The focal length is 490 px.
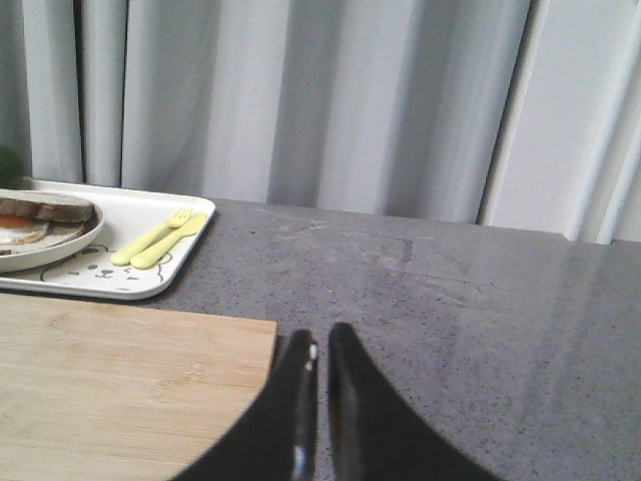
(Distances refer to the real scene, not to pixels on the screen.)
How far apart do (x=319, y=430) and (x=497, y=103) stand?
1.764 ft

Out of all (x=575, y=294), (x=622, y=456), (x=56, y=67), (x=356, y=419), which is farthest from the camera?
(x=56, y=67)

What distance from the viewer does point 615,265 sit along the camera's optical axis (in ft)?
2.15

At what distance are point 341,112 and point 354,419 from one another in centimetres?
68.9

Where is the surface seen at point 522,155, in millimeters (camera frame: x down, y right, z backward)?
(-105, 282, -700)

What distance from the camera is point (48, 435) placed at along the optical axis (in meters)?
0.29

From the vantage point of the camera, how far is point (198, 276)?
523 millimetres

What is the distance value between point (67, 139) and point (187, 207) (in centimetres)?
22.9

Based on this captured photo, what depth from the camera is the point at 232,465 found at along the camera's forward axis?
0.208 ft

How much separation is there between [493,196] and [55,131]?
2.149ft

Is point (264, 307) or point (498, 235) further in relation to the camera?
point (498, 235)

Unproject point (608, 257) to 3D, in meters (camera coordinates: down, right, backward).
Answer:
(0.038, 0.391, -0.680)

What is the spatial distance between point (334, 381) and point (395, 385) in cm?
31.6

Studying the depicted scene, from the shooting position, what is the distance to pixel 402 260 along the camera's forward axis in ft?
2.00

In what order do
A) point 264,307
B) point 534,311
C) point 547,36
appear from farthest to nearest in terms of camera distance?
point 547,36 → point 534,311 → point 264,307

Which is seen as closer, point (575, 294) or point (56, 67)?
point (575, 294)

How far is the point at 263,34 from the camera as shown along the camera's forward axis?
697mm

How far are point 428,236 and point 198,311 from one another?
35.4 cm

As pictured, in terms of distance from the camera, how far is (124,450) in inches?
11.32

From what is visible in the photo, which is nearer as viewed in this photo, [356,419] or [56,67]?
[356,419]

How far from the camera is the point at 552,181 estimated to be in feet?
2.33

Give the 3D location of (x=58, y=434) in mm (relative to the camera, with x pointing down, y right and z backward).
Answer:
(122, -158, -294)

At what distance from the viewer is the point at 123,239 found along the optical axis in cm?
57.5
